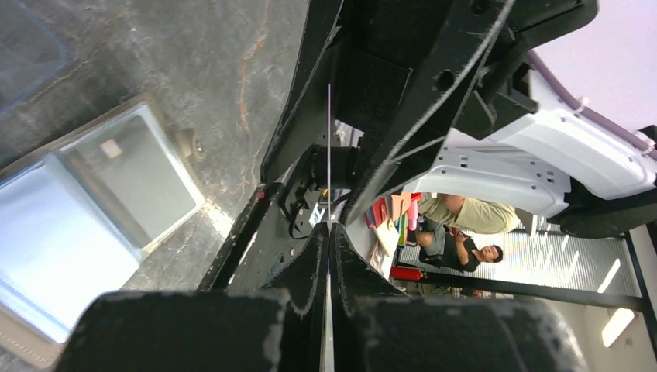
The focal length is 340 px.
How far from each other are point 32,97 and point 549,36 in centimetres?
32.9

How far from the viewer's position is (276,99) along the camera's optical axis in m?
0.42

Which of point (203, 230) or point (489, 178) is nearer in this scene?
point (203, 230)

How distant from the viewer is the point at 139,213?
25.6 centimetres

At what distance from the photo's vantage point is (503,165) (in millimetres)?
406

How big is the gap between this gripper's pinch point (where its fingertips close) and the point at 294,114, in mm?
60

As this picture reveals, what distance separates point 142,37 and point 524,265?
447.2 cm

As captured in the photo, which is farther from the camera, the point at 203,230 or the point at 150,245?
the point at 203,230

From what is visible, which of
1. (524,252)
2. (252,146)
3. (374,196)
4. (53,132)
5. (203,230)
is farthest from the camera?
(524,252)

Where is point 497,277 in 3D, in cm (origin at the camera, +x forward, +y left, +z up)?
(393.1, -192.6, -106.2)

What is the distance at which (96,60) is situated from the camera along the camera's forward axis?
224mm

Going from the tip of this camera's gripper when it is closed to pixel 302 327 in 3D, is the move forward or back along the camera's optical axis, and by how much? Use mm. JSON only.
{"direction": "back", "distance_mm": 104}

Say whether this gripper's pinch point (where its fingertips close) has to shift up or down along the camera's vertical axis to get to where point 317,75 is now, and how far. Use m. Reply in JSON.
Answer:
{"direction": "up", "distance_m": 0.075}

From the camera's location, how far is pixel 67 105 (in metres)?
0.21

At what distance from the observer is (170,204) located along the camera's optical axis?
11.06 inches

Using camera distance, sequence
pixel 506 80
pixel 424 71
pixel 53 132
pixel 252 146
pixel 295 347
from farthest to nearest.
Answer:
pixel 252 146 → pixel 506 80 → pixel 53 132 → pixel 424 71 → pixel 295 347

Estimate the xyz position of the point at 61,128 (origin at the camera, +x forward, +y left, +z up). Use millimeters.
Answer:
(206, 169, 37)

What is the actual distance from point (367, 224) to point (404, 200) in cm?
14.4

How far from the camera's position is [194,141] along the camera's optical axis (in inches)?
11.93

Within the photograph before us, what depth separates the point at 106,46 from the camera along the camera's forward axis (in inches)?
9.04

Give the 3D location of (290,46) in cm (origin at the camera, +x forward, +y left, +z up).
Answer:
(44.8, 5.8, 19.0)

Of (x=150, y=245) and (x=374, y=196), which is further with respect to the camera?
(x=150, y=245)

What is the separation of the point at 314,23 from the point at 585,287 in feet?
14.85

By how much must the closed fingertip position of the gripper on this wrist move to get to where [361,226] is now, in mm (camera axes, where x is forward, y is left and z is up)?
(563, -60, -64)

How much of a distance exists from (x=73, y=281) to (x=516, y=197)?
1.430 feet

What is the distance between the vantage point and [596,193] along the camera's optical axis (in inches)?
14.34

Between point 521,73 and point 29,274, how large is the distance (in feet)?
1.26
